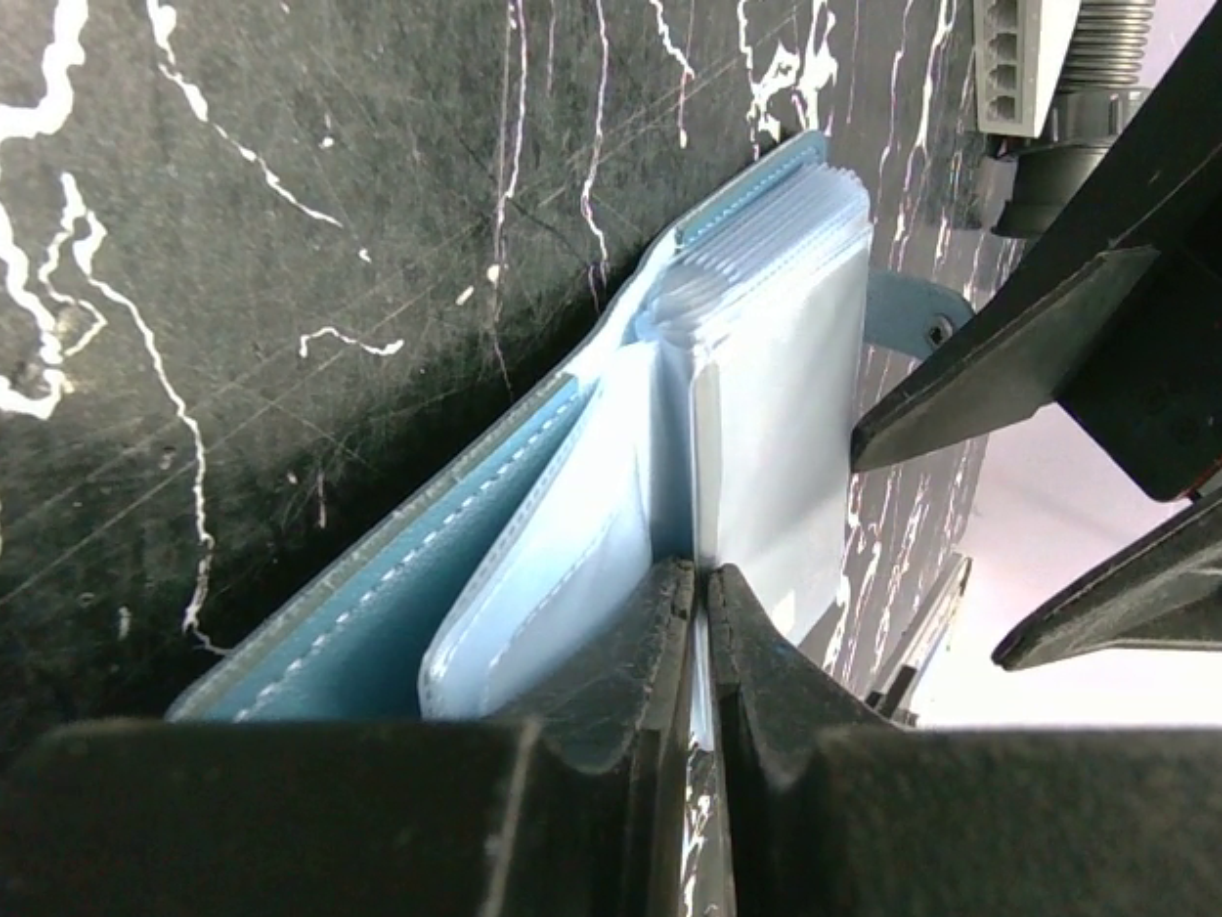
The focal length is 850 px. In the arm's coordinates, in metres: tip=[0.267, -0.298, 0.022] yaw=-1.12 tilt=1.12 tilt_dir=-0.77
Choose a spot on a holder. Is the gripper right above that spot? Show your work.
Holder: at (542, 567)
Going straight down, the gripper lands at: (627, 554)
Gap right in the picture ≈ -0.040 m
Gap up in the picture ≈ 0.032 m
Picture right, in the arm's axes = (cos(yaw), sin(yaw)) = (cos(-1.12), sin(-1.12)) = (0.436, -0.900)
Picture up, in the arm's axes = (-sin(yaw), cos(yaw)) = (0.900, 0.436)
Move = gap right × picture right + gap up × picture up = -0.040 × (0.436, -0.900) + 0.032 × (0.900, 0.436) = (0.011, 0.050) m
Goal = tip + move = (0.267, -0.298) + (0.011, 0.050) = (0.278, -0.248) m
Distance to move = √(0.011² + 0.050²) = 0.051 m
Lined up (within 0.02 m)? 0.051 ≥ 0.02, so no
